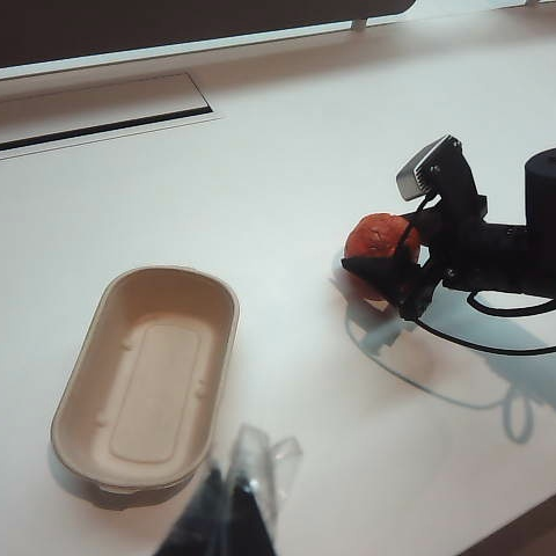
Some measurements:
1. Suppose a fan blew on the orange @ x=377, y=239 from the side that faces away from the centre of the picture. Which way would it get pushed, right or left?
Left.
2. The orange @ x=377, y=239 would vanish from the frame earliest under a pan in which direction, right or left?
Left.
3. Left or right: which direction should I push the paper lunchbox @ x=148, y=382 to widen its gap from the photo's centre line?
Left.
